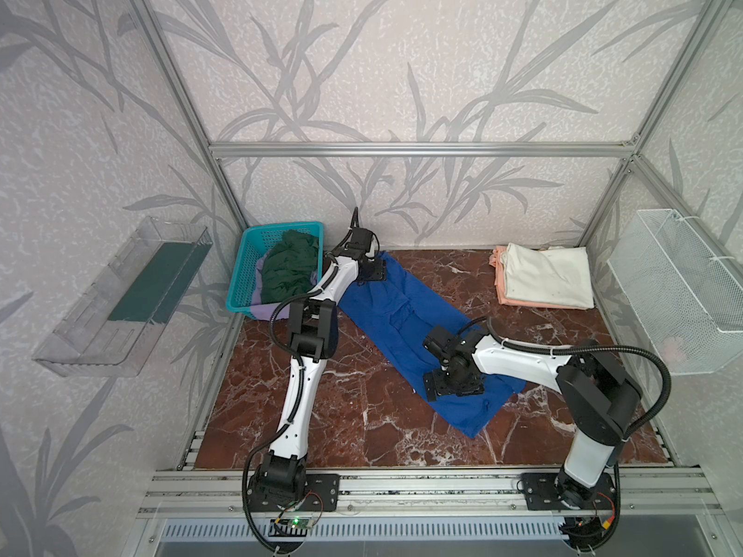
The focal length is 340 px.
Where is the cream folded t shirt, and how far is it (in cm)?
(557, 277), 109.9 cm
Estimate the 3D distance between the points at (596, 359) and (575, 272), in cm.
68.8
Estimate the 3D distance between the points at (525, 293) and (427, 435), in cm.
52.0
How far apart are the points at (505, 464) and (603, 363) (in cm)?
43.2
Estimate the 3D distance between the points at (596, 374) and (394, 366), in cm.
53.0
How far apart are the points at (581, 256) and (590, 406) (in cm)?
78.0
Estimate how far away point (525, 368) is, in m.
0.562
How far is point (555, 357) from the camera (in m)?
0.522
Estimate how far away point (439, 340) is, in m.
0.739
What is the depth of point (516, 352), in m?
0.574
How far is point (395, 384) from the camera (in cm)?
91.6
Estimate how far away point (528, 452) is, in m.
0.810
